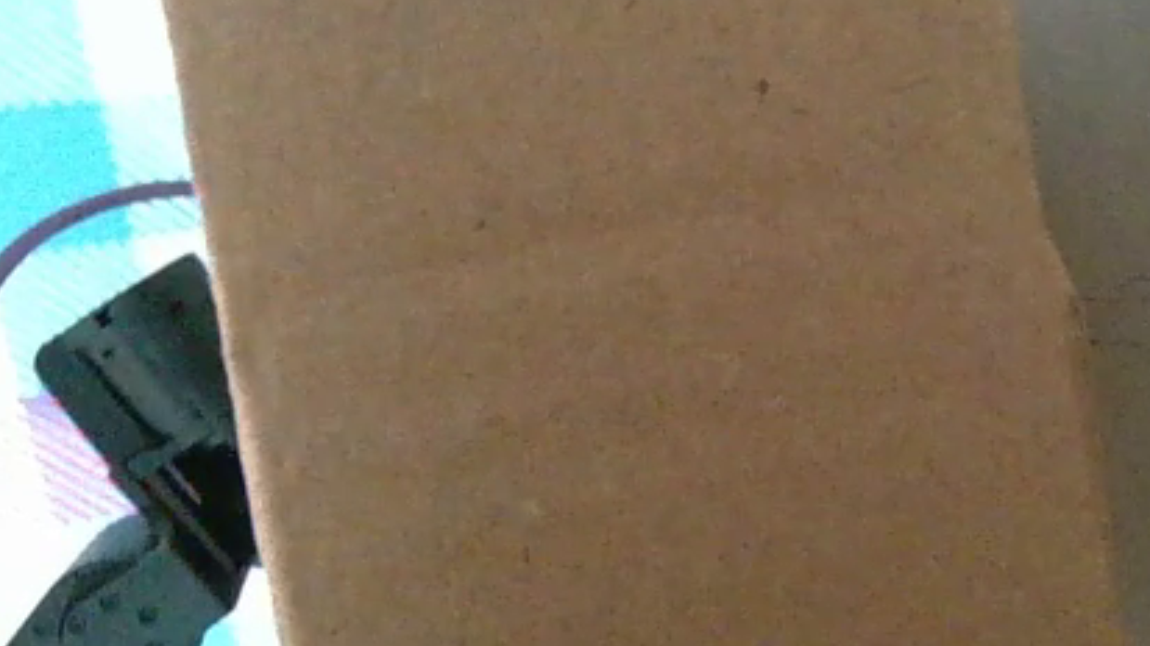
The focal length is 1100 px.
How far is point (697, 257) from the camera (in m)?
0.071
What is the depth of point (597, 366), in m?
0.071
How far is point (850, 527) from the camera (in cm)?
7.2
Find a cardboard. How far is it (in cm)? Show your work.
Pixel: (650, 304)
Endpoints: (263, 521), (1074, 375)
Apparent size = √((1074 − 263)² + (521 − 375)²) = 824 px
Actual size ≈ 5.4 cm
Distance = focal length × actual size / apparent size = 1100 × 5.4 / 824 = 7.2 cm
